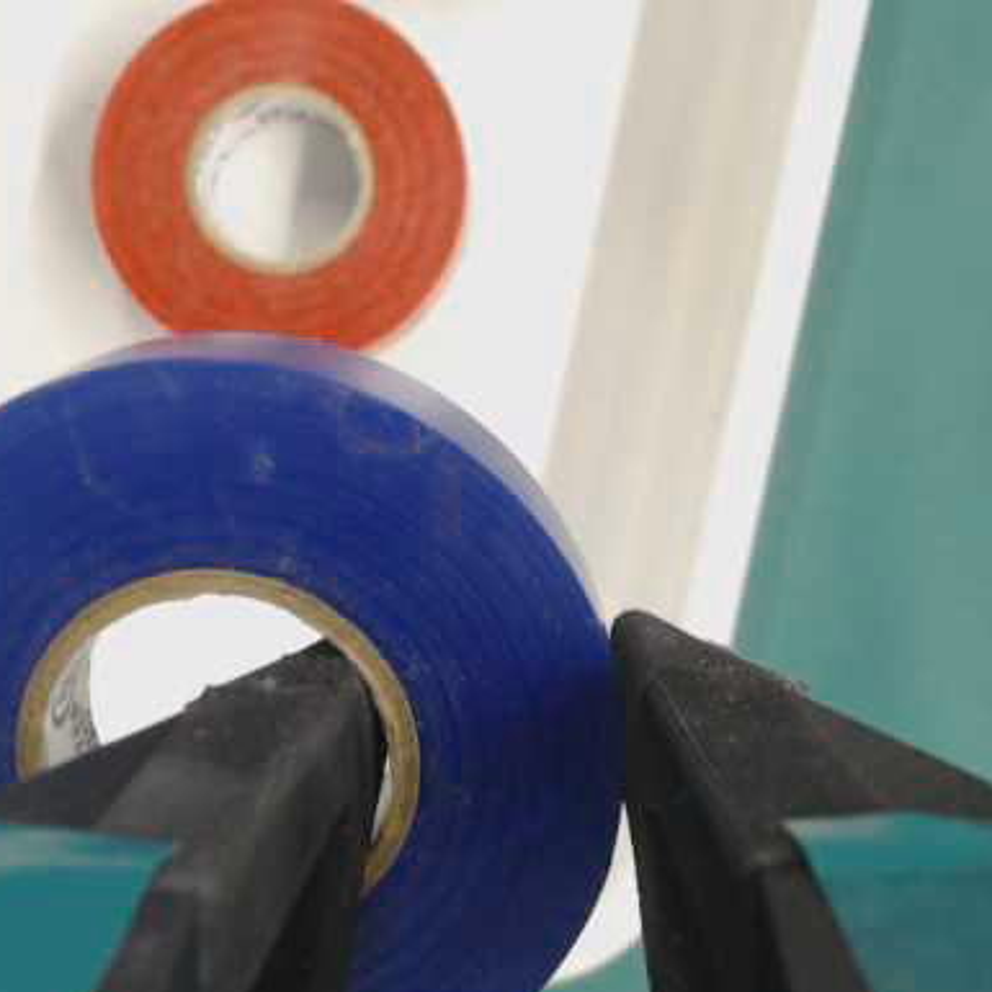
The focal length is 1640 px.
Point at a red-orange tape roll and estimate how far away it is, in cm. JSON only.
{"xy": [235, 65], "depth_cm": 32.7}
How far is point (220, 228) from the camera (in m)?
0.333
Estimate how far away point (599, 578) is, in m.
0.351
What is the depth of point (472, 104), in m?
0.347
